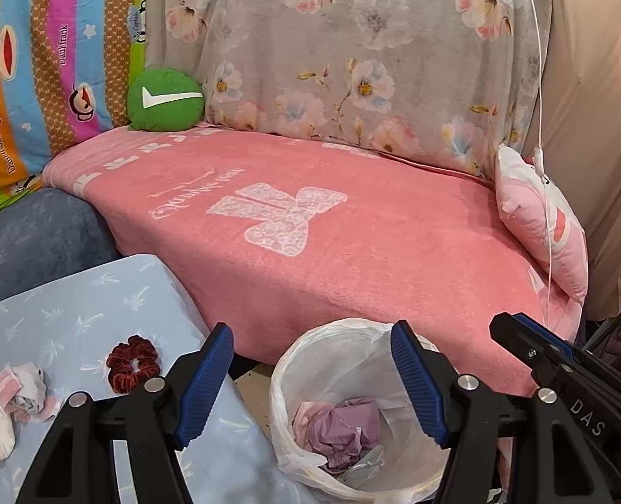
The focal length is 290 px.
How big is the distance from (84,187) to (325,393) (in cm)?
79.8

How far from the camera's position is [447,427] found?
64mm

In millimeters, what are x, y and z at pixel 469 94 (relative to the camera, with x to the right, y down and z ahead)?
(488, -483, 698)

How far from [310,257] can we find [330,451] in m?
0.325

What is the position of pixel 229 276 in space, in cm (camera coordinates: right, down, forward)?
(-13.4, 4.0, 47.0)

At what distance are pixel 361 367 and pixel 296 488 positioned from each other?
0.239m

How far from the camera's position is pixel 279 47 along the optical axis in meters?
0.829

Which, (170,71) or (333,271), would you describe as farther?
(170,71)

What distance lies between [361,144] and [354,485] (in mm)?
984

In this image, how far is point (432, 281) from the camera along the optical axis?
1.469 feet

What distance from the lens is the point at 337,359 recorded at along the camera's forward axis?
417 millimetres

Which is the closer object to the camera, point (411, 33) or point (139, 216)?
point (139, 216)

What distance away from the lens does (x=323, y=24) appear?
0.730 metres

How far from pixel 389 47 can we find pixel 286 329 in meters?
0.839

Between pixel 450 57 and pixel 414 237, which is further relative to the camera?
pixel 450 57

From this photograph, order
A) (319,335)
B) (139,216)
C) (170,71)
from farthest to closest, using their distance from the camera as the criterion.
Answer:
1. (170,71)
2. (139,216)
3. (319,335)

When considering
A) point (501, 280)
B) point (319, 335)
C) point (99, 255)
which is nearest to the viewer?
point (319, 335)

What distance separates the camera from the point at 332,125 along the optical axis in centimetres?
95.8

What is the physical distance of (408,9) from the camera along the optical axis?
0.609m

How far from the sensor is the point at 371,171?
2.615 feet

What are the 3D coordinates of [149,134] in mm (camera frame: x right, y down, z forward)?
(-637, -464, 953)

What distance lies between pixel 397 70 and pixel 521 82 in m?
0.394

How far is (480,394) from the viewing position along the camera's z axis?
70 millimetres
